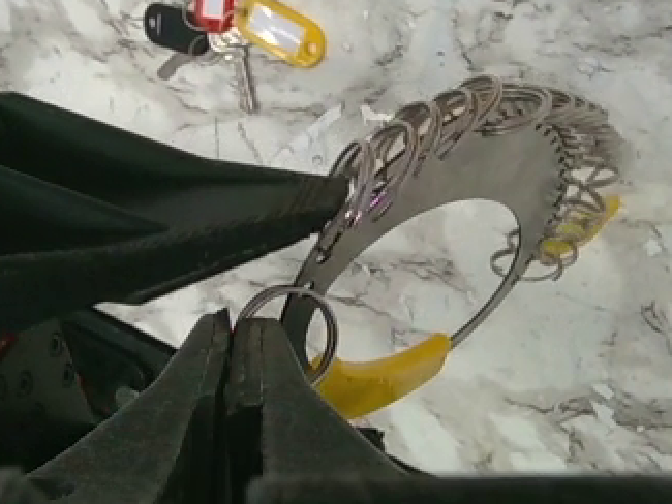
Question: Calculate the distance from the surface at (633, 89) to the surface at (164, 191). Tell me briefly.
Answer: About 21.0 centimetres apart.

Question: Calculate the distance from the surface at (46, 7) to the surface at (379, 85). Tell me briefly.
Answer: About 23.3 centimetres apart.

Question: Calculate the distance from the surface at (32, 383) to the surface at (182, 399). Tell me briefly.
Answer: About 10.3 centimetres apart.

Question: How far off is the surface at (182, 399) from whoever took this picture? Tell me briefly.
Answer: The surface at (182, 399) sits about 10.0 centimetres away.

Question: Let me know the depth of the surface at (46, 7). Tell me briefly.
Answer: Maybe 47.2 centimetres.

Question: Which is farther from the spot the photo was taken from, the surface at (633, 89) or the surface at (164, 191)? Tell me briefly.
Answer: The farther one is the surface at (633, 89).

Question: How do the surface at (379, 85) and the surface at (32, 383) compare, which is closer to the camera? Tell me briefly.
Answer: I'd say the surface at (32, 383).

